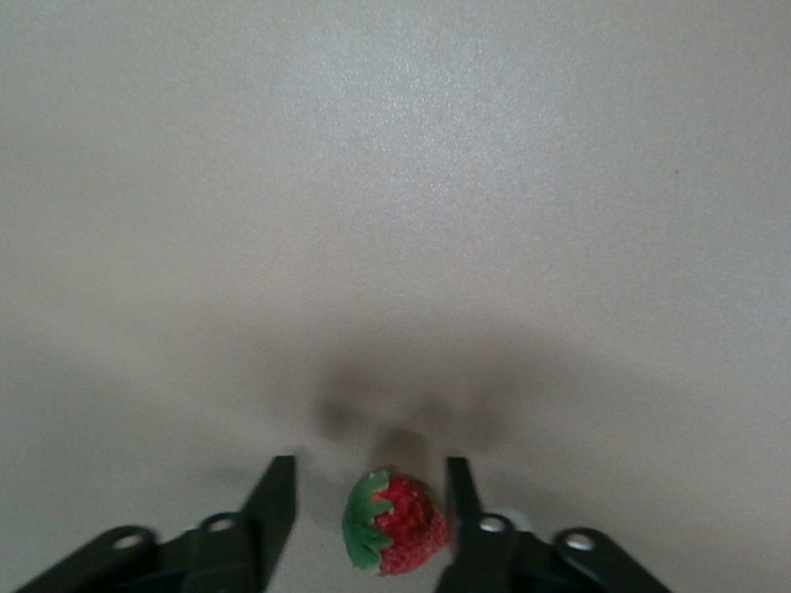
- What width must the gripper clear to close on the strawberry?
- The estimated width of the strawberry is 3.0 cm.
